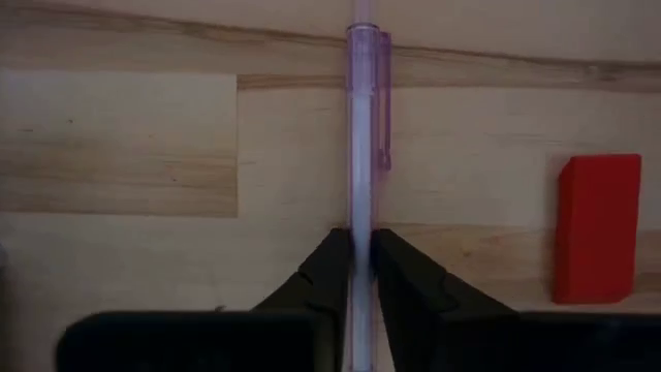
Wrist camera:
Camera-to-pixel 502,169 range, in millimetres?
105 millimetres.
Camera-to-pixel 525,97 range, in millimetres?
102 millimetres.
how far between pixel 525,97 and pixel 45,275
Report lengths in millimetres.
167 millimetres.
